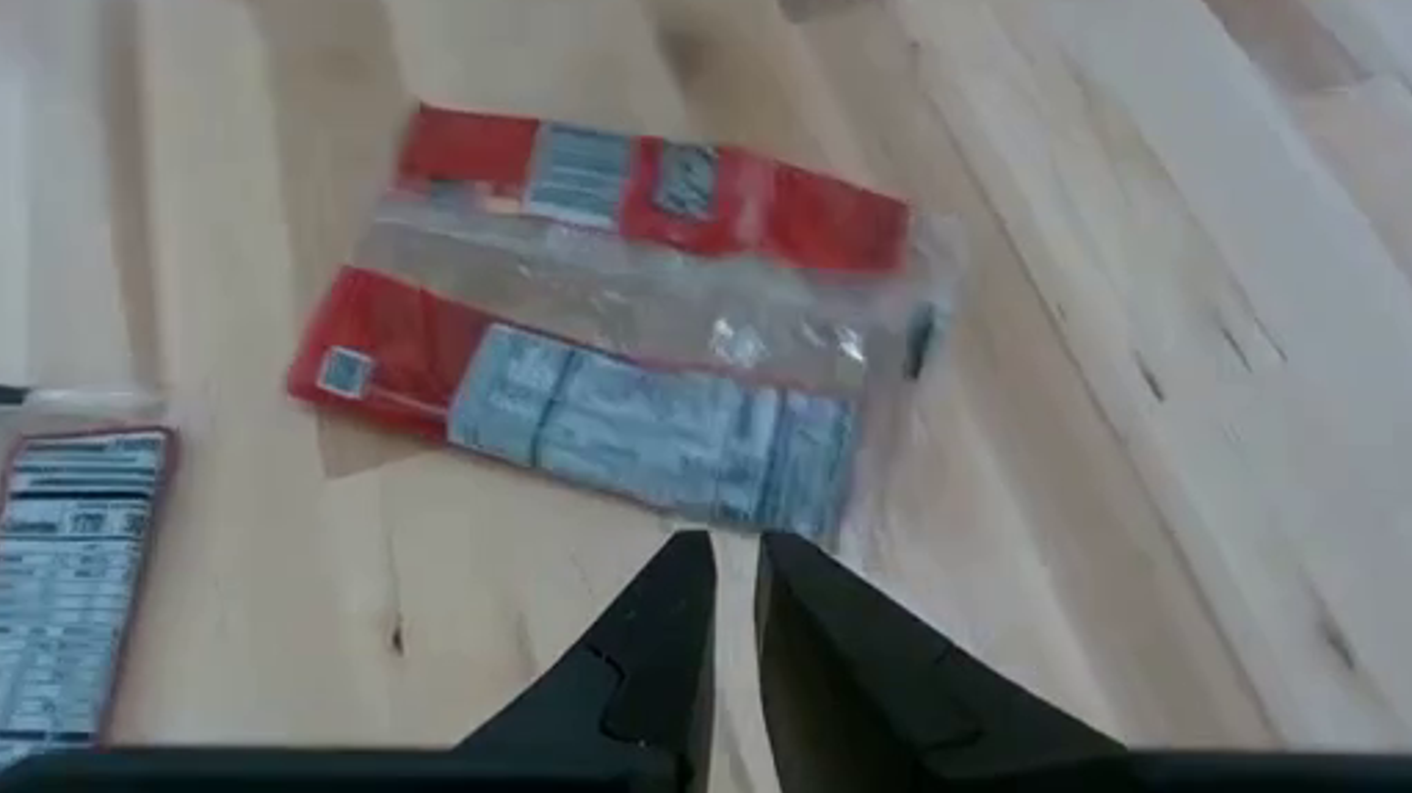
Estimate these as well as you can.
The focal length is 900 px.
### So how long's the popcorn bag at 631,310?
~177 mm.

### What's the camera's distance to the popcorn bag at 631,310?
~268 mm.

